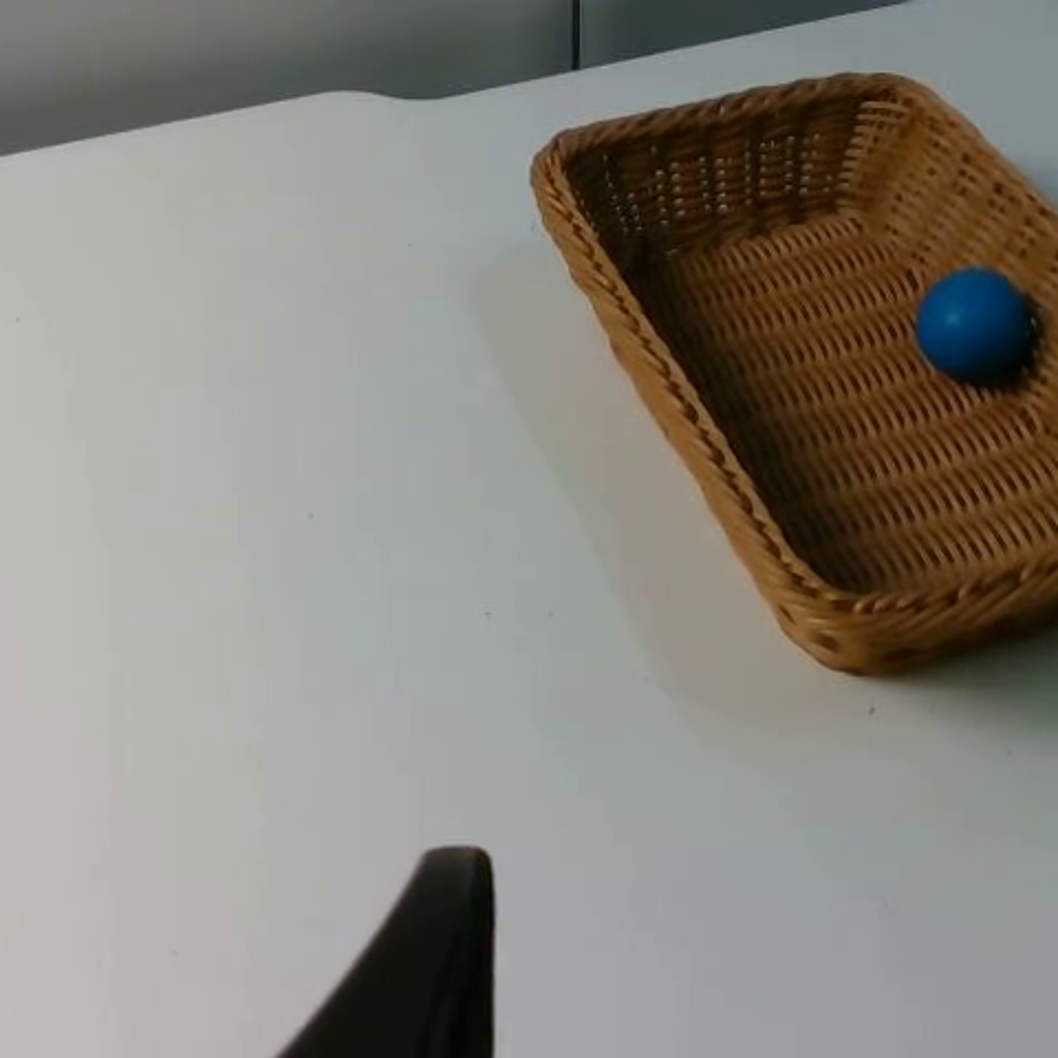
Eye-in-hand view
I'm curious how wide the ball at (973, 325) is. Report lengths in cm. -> The ball at (973, 325): about 5.3 centimeters.
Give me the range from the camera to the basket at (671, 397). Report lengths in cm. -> 48.8 centimeters or so.
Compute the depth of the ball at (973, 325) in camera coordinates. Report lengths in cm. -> Approximately 56.2 centimeters.
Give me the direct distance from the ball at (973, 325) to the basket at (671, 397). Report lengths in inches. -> About 6.1 inches.
